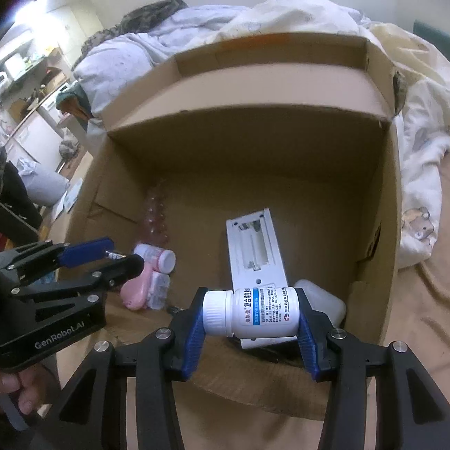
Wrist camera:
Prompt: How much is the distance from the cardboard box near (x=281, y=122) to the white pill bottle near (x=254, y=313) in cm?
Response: 12.7cm

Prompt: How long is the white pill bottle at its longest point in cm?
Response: 4.7cm

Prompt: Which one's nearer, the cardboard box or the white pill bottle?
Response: the white pill bottle

